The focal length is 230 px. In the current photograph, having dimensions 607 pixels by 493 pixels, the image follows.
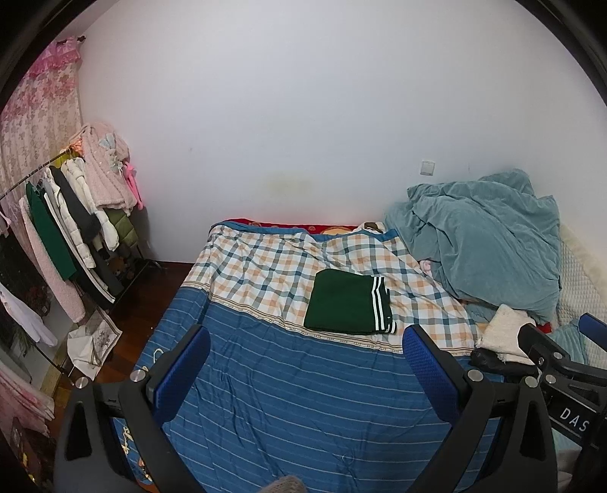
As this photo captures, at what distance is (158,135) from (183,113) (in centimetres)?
26.3

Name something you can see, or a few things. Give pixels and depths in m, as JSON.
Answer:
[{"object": "green garment", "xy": [347, 305], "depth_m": 0.899}, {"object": "quilt", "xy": [288, 398], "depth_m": 0.645}]

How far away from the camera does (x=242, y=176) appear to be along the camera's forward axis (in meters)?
1.309

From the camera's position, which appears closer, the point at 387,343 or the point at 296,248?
the point at 387,343

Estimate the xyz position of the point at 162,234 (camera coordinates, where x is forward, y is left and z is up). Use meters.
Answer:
(1.692, 1.203, 0.189)

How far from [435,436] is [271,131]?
1.533 metres

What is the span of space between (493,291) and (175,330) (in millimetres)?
1326

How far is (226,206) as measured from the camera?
1.458 metres

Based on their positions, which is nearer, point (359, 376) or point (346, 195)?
point (359, 376)

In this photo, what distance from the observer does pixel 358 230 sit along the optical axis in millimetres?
1255

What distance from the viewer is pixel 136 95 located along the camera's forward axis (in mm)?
953

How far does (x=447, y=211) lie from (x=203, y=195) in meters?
1.451

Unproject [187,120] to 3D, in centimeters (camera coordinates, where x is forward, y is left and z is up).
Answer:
(109.5, 71.1, 82.8)

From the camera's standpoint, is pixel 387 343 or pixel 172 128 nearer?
pixel 387 343

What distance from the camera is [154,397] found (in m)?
0.055

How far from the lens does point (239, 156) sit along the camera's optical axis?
1229mm

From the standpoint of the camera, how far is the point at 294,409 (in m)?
0.617

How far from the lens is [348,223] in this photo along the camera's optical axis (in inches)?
55.37
